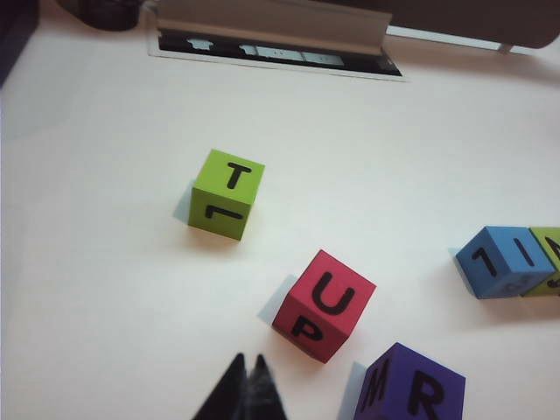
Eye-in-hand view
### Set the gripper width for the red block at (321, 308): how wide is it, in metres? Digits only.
0.05

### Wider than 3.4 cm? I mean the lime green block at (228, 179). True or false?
true

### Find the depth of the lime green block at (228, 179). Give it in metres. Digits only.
0.33

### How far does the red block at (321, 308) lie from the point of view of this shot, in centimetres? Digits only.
27

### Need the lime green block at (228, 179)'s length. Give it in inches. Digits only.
3

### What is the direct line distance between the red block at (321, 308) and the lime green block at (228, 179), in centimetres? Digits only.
13

